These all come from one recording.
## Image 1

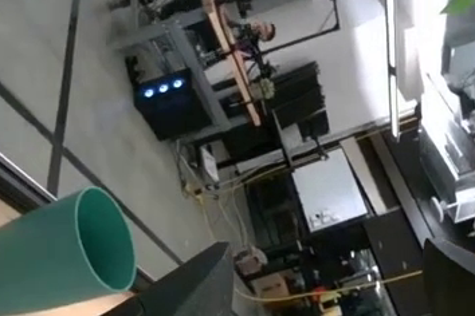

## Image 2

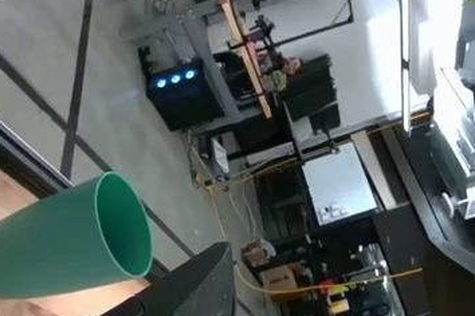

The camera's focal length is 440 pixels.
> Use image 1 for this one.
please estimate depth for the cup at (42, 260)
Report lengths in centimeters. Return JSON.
{"result_cm": 27.7}
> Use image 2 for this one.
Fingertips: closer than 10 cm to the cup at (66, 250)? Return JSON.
{"result": false}
